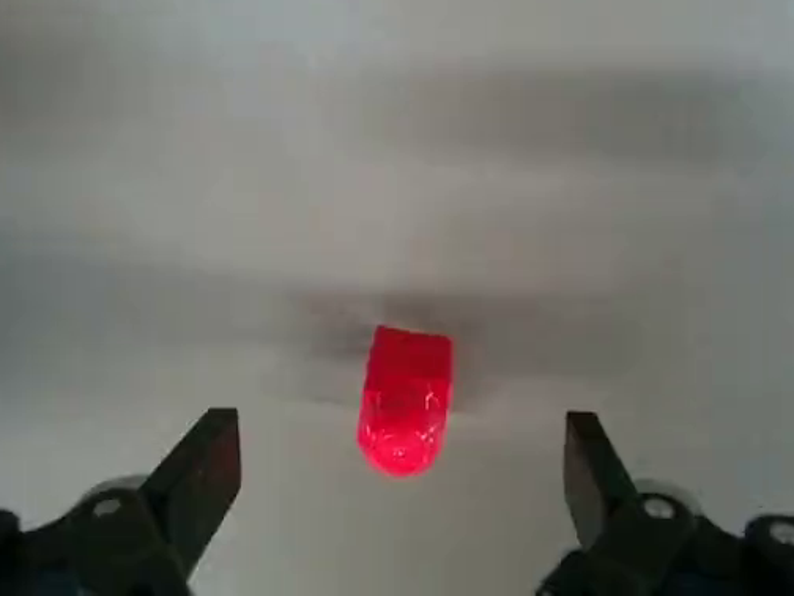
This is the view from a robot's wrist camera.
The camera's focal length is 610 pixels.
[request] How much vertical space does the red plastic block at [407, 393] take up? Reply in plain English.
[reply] In this pose, the height of the red plastic block at [407, 393] is 5.3 centimetres.
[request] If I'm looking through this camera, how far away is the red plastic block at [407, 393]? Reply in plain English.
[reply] Relative to the camera, the red plastic block at [407, 393] sits at a depth of 20.0 centimetres.
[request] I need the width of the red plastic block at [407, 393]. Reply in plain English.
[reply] For the red plastic block at [407, 393], the width is 2.8 centimetres.
